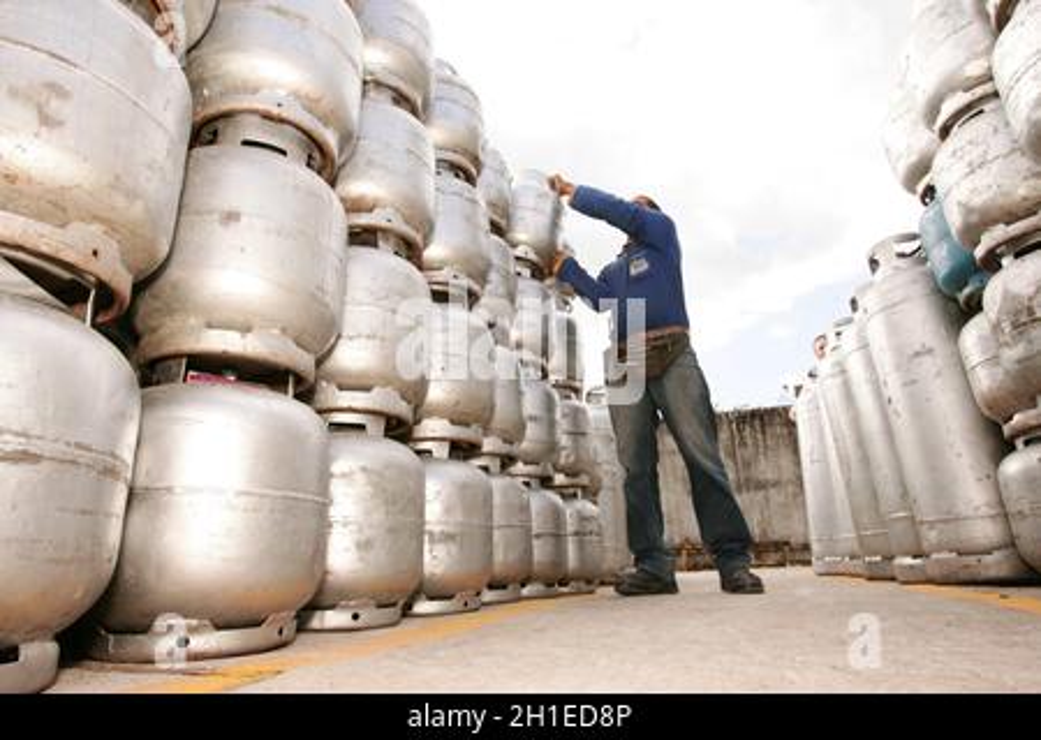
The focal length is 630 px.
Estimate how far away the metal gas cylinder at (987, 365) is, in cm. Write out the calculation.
Edge pixels: (964, 324), (1020, 412)
Real size ≈ 34.9 cm
Size in pixels = sqrt((1020 - 964)^2 + (412 - 324)^2) = 104 px
Distance from the camera = focal length * real size / size in pixels = 630 * 34.9 / 104 = 211.4 cm
